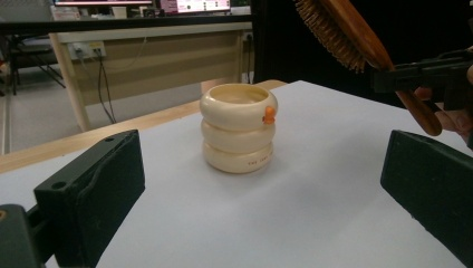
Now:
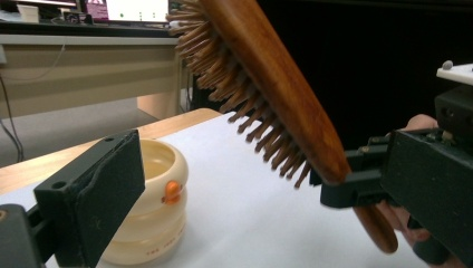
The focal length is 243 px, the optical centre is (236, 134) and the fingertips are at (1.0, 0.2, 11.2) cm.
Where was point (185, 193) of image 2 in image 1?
[275, 126]
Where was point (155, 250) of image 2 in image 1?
[254, 162]
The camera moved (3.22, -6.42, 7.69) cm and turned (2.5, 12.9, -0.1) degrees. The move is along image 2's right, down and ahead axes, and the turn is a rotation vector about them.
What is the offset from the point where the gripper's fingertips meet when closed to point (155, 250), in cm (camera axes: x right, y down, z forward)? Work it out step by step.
Match in image 1: (254, 162)
Lens distortion: small
With the camera's turn undone = (254, 162) rotated by (-2.5, -12.9, 0.1) degrees = (199, 173)
Parallax in y = 173 - 250 = -77 px
Pixels from centre = 173 - 134 = 39 px
Depth = (focal length * move down - pixels from centre * move ahead) / parallax = (243 * (-6.42) - 39 * 7.69) / (-77) = (-1560.06 - 299.91) / (-77) = -1859.97 / (-77) = 24.2 cm
Right of the camera ≈ -8.1 cm
Down from the camera ≈ 11.7 cm
Offset = (right, down, depth) - fingertips = (-8.1, 11.7, 24.2) - (1.0, 0.2, 11.2) = (-9.1, 11.5, 13.0) cm
Would closing now pinch that exact spot? no
